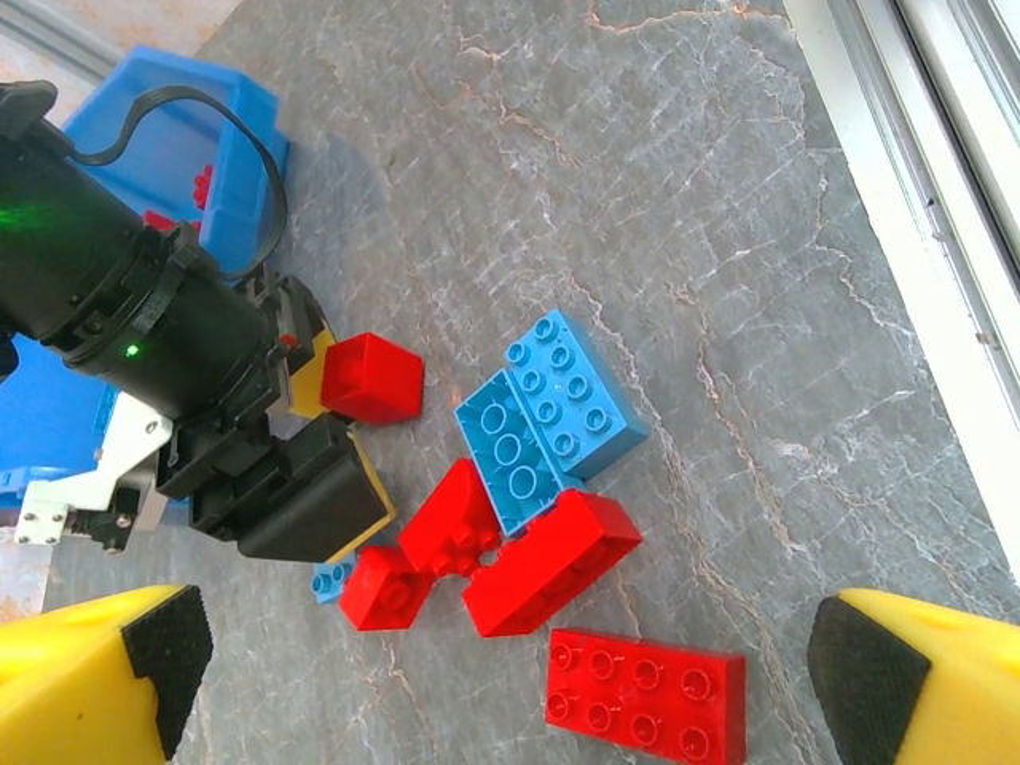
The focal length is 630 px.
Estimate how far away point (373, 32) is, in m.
0.461
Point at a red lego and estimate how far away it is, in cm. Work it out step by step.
Pixel: (660, 700)
Edges: (548, 683), (745, 714)
Apparent span = √((745 - 548)² + (714 - 683)²) = 199 px
True span ≈ 6.5 cm
Depth = focal length × true span / apparent span = 630 × 6.5 / 199 = 20.6 cm
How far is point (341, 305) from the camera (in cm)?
39.5
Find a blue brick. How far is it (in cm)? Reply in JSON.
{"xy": [582, 413], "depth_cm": 24.2}
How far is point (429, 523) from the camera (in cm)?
25.9
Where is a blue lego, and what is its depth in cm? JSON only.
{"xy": [330, 577], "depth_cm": 30.5}
